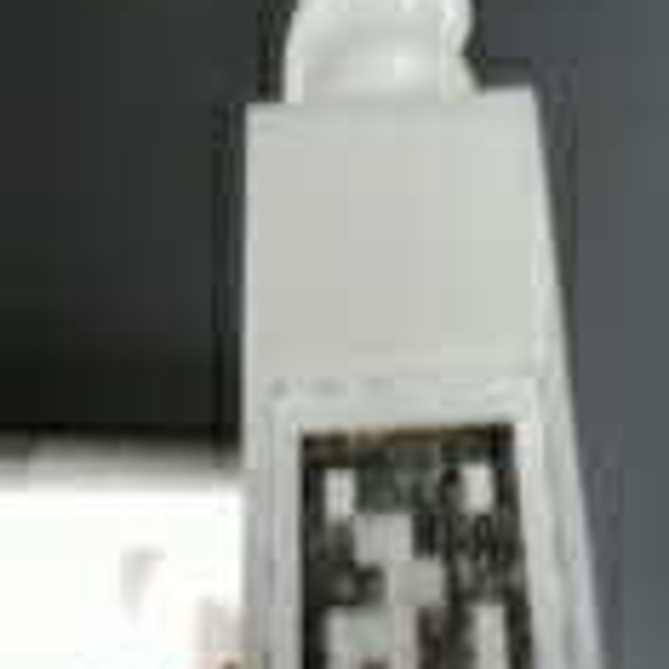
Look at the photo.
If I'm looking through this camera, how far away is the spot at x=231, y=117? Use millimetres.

242 mm

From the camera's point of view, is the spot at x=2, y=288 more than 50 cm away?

no

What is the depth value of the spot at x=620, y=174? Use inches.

9.8 in

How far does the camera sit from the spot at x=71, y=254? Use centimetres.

23.9 cm

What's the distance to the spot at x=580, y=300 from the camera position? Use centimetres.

24.8 cm

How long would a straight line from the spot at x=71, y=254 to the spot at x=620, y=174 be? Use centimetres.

14.9 cm

